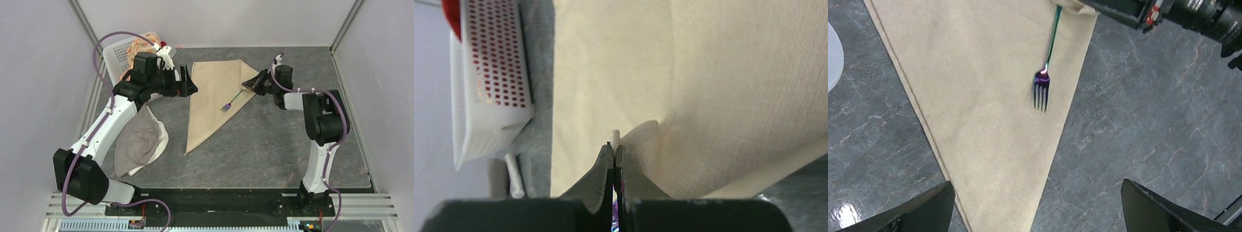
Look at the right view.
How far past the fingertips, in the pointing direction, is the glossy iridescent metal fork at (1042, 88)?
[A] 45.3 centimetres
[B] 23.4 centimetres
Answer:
[B] 23.4 centimetres
